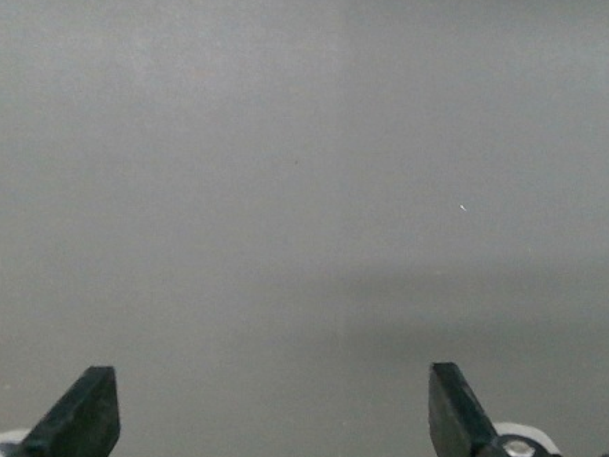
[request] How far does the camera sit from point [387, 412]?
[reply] 62.9 centimetres.
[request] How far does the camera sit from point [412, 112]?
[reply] 57.1 centimetres.
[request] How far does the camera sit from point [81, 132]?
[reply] 56.3 centimetres.
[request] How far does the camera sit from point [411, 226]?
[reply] 59.3 centimetres.
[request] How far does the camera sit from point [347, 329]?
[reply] 61.1 centimetres.
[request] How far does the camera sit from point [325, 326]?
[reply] 60.9 centimetres.
